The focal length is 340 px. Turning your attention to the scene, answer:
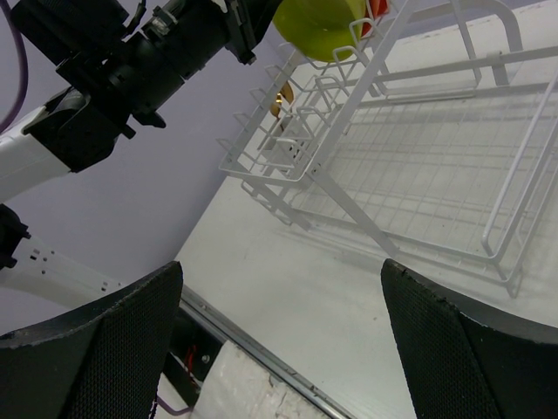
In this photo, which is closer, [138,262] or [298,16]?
[298,16]

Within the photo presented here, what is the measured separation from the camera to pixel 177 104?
87.1 centimetres

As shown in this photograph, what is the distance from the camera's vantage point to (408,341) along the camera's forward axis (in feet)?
0.371

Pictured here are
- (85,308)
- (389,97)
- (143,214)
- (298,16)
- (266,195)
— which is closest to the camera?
(85,308)

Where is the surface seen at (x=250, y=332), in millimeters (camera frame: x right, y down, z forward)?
(-60, 198, 578)

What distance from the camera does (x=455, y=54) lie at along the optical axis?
619mm

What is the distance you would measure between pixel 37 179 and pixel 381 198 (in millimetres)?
454

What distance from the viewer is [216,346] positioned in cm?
59.9

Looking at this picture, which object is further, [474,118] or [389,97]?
[389,97]

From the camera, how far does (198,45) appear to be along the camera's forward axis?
29.9cm

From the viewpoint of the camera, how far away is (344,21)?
1.280 ft

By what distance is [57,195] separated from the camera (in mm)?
737

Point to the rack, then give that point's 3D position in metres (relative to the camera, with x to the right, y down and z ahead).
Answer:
[418,175], at (0.206, -0.062, 0.530)

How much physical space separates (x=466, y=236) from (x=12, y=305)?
872 mm

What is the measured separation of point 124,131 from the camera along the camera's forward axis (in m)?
0.329

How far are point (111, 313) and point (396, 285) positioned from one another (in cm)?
9.3

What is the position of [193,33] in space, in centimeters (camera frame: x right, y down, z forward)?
(-7.9, -15.5, 29.1)

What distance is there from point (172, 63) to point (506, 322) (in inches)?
12.17
